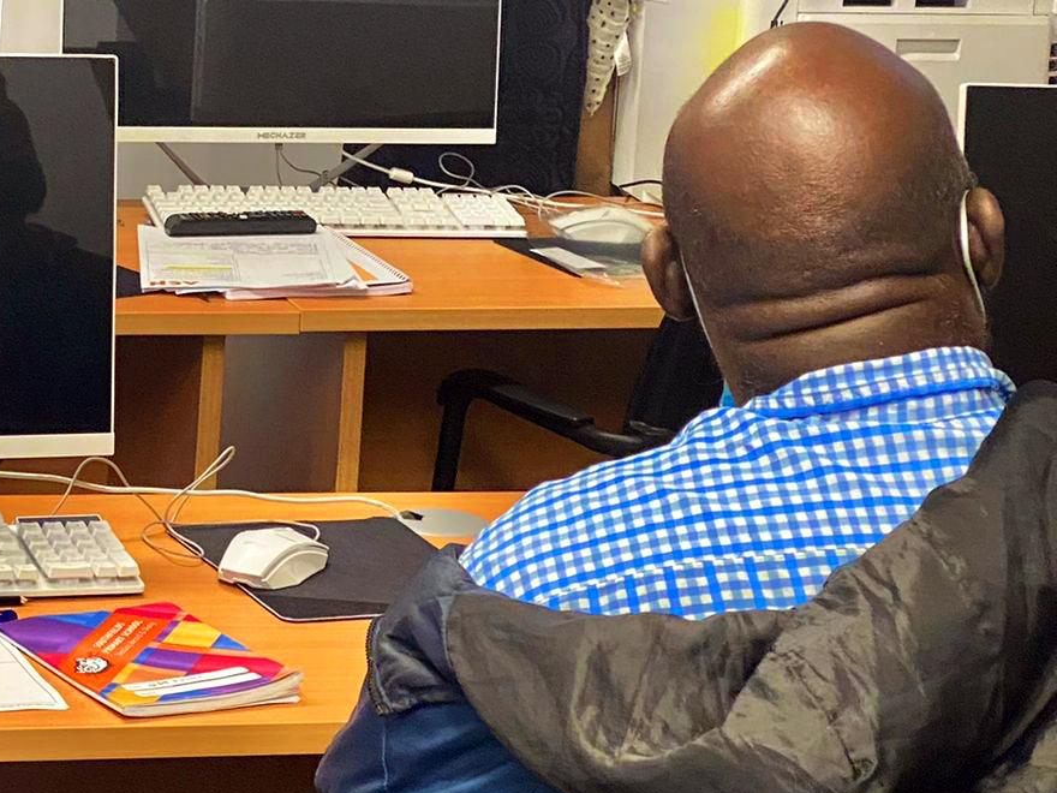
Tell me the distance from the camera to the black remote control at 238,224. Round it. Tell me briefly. 322cm from the camera.
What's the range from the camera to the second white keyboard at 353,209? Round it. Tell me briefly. Maybe 339cm.
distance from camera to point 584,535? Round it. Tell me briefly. Depth: 184cm.
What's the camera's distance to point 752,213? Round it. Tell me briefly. Its depth is about 189cm.
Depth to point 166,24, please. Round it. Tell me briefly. The depth is 328cm.
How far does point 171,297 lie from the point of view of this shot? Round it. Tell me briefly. Roughly 302cm.
